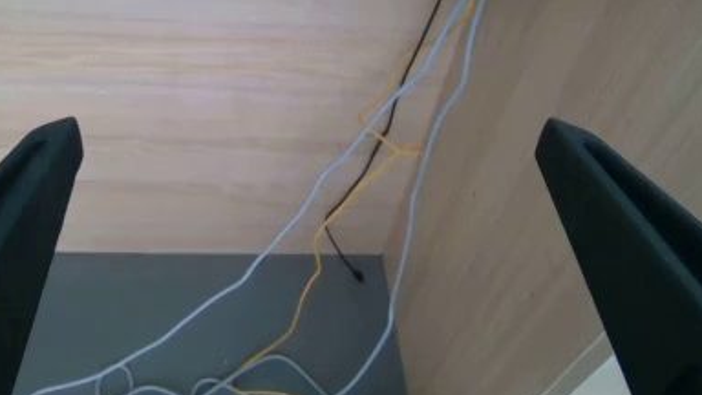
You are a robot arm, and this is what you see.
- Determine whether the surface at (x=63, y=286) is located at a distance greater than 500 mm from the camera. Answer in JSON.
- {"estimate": true}
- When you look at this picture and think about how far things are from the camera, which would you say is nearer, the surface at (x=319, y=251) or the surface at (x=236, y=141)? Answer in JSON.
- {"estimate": "surface at (x=236, y=141)"}
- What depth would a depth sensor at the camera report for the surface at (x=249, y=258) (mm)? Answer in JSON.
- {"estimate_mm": 1190}
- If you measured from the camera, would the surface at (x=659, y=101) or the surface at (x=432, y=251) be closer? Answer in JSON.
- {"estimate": "surface at (x=659, y=101)"}
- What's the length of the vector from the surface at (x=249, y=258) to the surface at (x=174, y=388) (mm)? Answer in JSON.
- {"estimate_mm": 275}
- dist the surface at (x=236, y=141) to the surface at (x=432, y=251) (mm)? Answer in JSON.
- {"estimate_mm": 349}
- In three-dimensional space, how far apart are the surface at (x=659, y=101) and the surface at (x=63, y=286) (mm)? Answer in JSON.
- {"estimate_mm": 978}
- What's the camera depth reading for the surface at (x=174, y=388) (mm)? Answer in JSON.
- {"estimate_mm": 1027}
